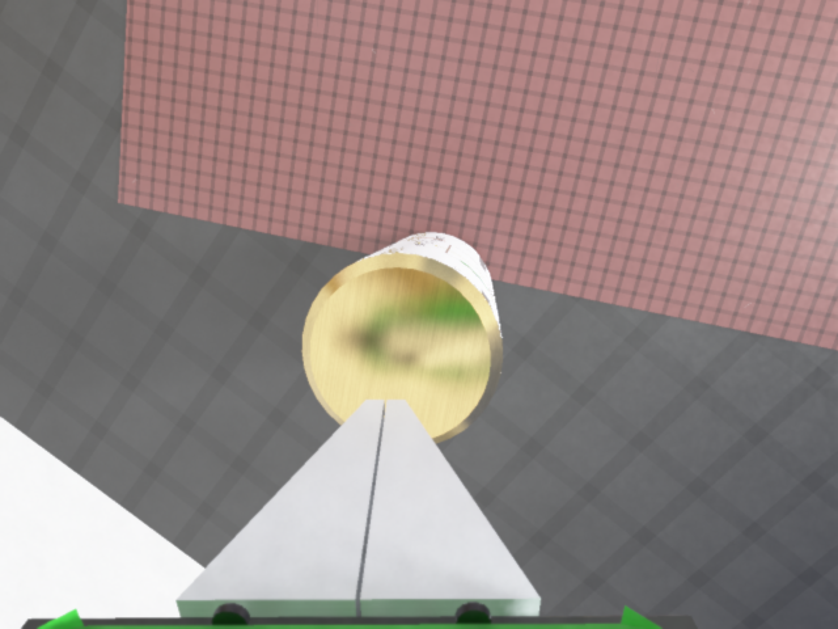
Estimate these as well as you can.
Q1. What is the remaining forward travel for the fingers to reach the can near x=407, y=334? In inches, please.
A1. Estimated 0.9 in.

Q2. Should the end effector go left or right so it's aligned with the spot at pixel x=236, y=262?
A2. Confirmed: left.

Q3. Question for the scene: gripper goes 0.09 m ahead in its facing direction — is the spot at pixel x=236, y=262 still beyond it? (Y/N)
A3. Y

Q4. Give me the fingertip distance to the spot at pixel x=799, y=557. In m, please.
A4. Close to 0.295 m.

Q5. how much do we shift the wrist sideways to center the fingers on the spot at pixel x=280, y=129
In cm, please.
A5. That's 6.5 cm left.

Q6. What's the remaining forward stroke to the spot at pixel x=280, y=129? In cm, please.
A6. 16.6 cm forward.

